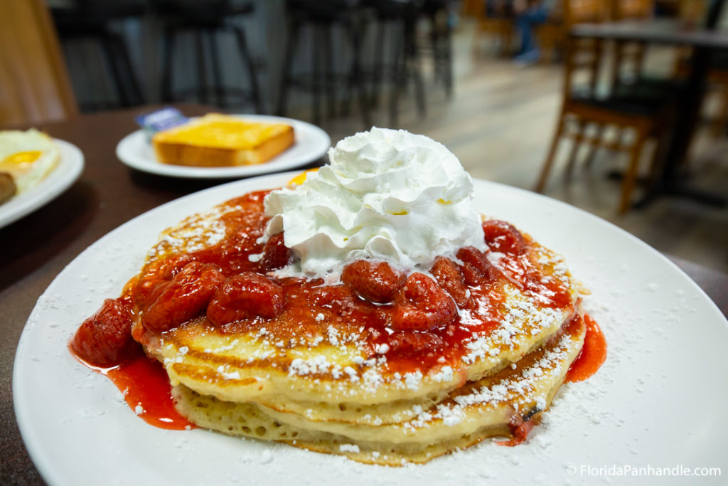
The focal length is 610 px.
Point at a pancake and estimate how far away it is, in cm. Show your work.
Pixel: (352, 310)
Opposite edges: (89, 317), (581, 310)
Size in the image = sqrt((581 - 89)^2 + (317 - 310)^2) = 492 px
Physical size ≈ 18.2 cm
Depth = focal length * physical size / size in the image = 610 * 18.2 / 492 = 22.6 cm
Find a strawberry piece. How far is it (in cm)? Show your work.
Pixel: (183, 297)
Opposite edges: (147, 329), (218, 267)
Size in the image = sqrt((218 - 147)^2 + (329 - 267)^2) = 94 px
Physical size ≈ 3.5 cm
Depth = focal length * physical size / size in the image = 610 * 3.5 / 94 = 22.7 cm
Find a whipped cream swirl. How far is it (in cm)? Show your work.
Pixel: (378, 204)
Opposite edges: (269, 221), (470, 191)
Size in the image = sqrt((470 - 269)^2 + (221 - 191)^2) = 203 px
Physical size ≈ 8.4 cm
Depth = focal length * physical size / size in the image = 610 * 8.4 / 203 = 25.2 cm
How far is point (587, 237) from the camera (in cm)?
28.3
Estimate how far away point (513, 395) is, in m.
0.214
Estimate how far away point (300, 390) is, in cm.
20.6
